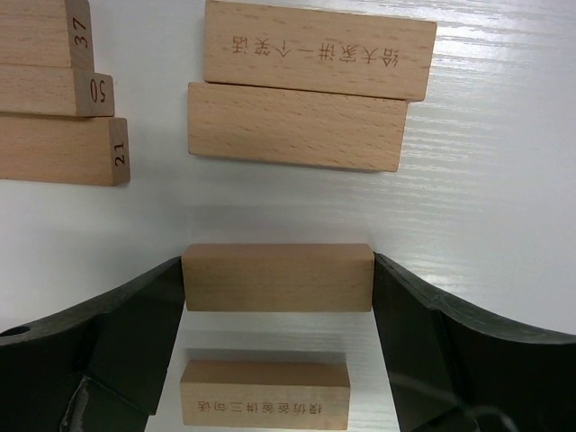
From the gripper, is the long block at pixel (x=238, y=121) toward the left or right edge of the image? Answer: left
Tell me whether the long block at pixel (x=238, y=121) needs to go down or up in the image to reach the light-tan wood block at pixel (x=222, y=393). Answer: down
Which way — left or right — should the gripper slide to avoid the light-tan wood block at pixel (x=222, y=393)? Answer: right
